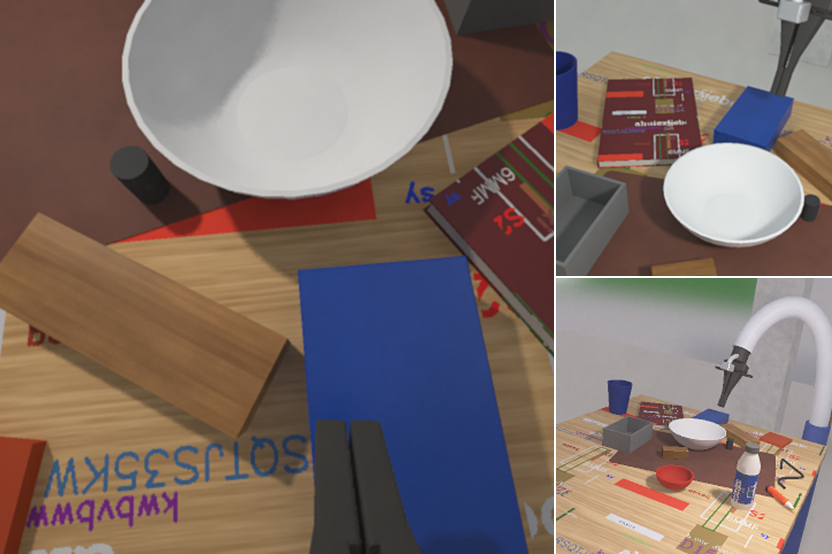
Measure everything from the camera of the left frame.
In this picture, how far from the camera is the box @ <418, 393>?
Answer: Roughly 149 millimetres.
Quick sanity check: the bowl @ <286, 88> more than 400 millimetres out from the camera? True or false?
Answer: False.
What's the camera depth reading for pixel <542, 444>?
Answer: Roughly 167 millimetres.
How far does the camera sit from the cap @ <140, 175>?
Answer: Roughly 198 millimetres.
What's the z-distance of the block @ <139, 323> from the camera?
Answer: Roughly 179 millimetres.
